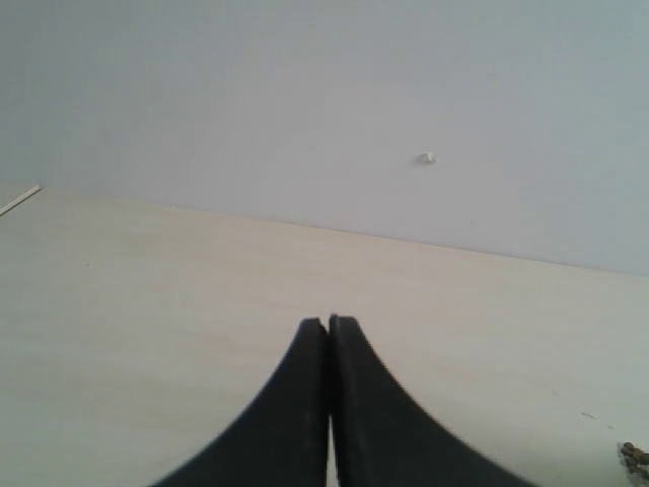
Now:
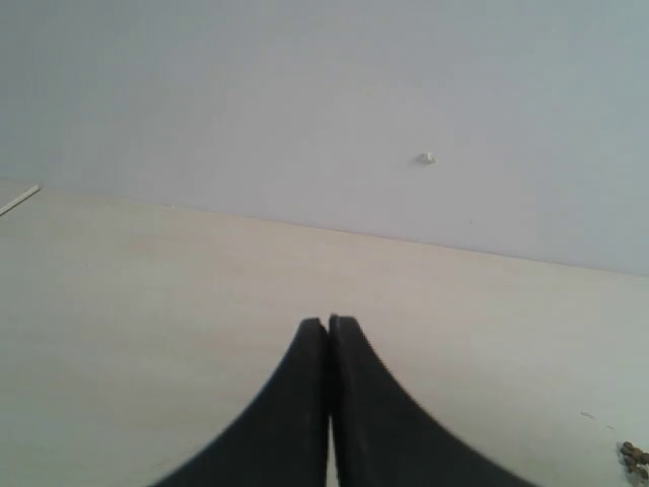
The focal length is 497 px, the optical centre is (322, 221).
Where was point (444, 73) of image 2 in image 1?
[444, 73]
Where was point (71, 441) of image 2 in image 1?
[70, 441]
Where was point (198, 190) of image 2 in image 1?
[198, 190]
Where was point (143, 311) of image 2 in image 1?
[142, 312]
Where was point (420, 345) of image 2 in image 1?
[420, 345]
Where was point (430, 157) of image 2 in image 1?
[430, 158]
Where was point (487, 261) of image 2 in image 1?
[487, 261]
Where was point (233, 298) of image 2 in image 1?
[233, 298]
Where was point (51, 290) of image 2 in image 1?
[50, 290]
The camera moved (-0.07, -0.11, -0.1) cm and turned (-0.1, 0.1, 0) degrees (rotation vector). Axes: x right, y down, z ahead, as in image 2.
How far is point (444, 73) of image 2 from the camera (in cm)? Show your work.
Same point in image 1: (444, 73)
Lens distortion: small
Without the rotation = (444, 73) rotated by (0.1, -0.1, 0) degrees = (443, 72)
Disparity in x = 443 − 444 = -1 px, too small to triangulate
Depth by eye ≈ 59.8 cm
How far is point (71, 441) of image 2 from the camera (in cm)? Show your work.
Same point in image 1: (70, 441)
Lens distortion: small
Without the rotation = (70, 441) rotated by (0.1, -0.1, 0) degrees = (69, 440)
Disparity in x = 69 − 71 = -2 px, too small to triangulate
Depth by eye ≈ 34.3 cm
